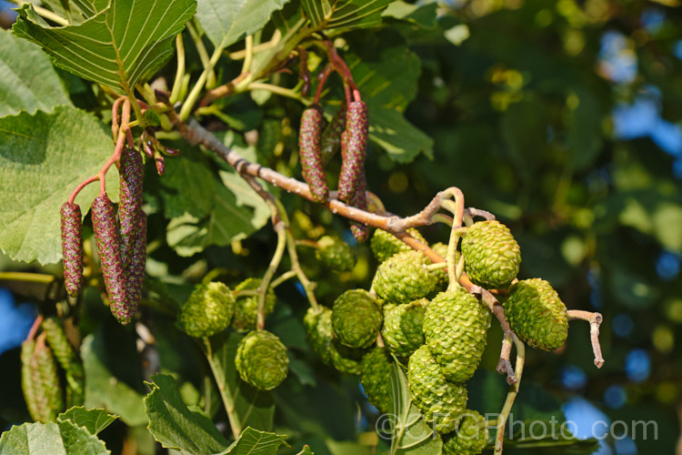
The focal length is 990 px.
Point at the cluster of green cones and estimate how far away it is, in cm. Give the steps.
Position in the image: (435, 326)
Endpoints: (325, 362), (551, 288)
Size in pixels = √((551 − 325)² + (362 − 288)²) = 238 px
Real size ≈ 4.9 cm
Depth = focal length × real size ÷ size in pixels = 990 × 4.9 ÷ 238 = 20.4 cm
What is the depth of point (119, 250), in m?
0.200
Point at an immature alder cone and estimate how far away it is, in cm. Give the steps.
Position in the image: (111, 258)
Endpoints: (99, 197), (124, 324)
Size in pixels = √((124 − 99)² + (324 − 197)²) = 129 px
Real size ≈ 2.6 cm
Depth = focal length × real size ÷ size in pixels = 990 × 2.6 ÷ 129 = 20.0 cm
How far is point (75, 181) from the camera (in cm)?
22.3
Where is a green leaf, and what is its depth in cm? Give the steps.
Position in the image: (221, 218)
Endpoints: (172, 247), (258, 196)
Size in pixels = √((258 − 172)² + (247 − 196)²) = 100 px
Real size ≈ 2.6 cm
Depth = focal length × real size ÷ size in pixels = 990 × 2.6 ÷ 100 = 25.7 cm
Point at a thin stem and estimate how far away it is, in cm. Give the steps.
Position in the image: (510, 396)
Endpoints: (496, 453), (522, 342)
Size in pixels = √((522 − 496)² + (453 − 342)²) = 114 px
Real size ≈ 2.3 cm
Depth = focal length × real size ÷ size in pixels = 990 × 2.3 ÷ 114 = 20.0 cm
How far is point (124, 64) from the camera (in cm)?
20.6
